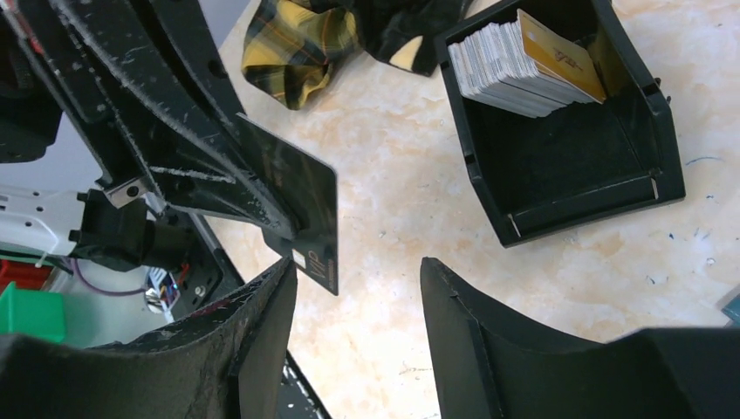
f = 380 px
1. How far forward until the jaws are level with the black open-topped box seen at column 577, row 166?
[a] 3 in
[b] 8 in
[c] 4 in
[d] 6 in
d
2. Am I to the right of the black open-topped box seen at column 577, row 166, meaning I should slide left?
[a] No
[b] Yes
a
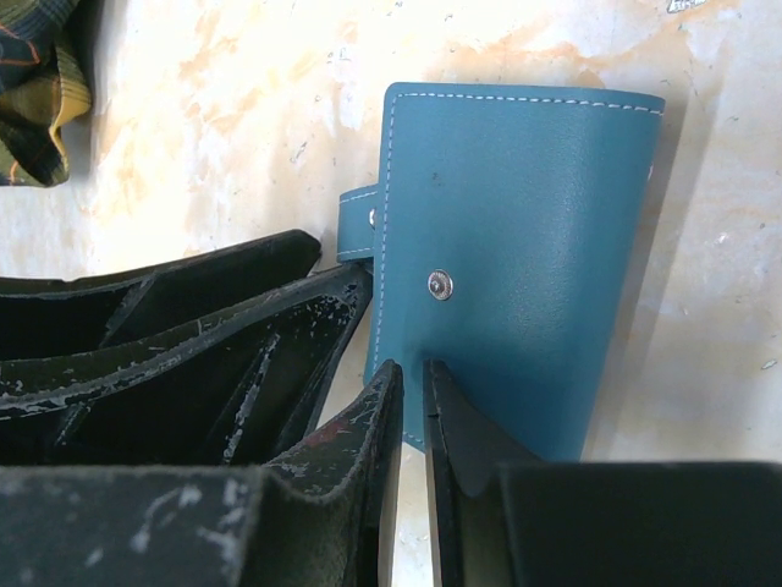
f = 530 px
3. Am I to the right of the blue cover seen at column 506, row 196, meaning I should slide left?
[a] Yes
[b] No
b
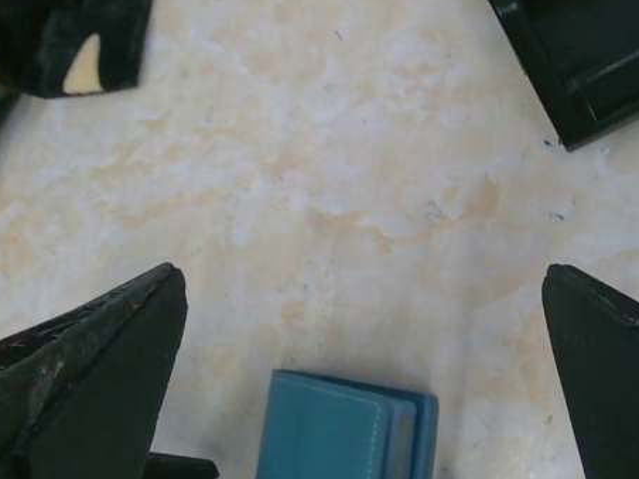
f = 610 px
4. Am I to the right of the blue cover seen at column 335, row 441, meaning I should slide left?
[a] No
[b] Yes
b
